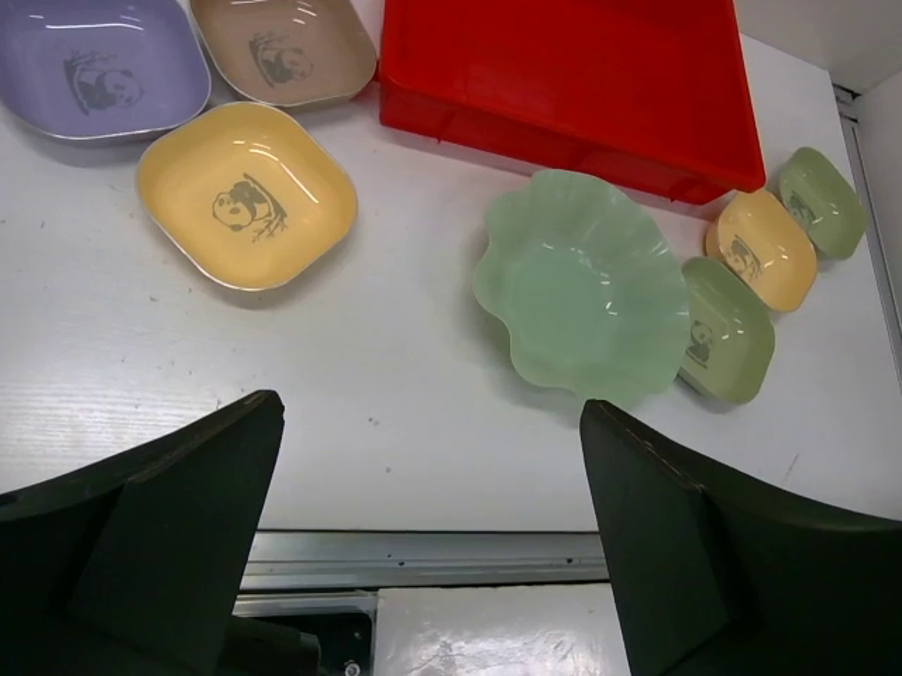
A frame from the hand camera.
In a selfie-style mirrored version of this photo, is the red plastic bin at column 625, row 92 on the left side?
Yes

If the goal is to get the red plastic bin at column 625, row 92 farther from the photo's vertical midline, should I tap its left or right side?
Left

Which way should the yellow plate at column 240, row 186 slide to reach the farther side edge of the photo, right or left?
Right

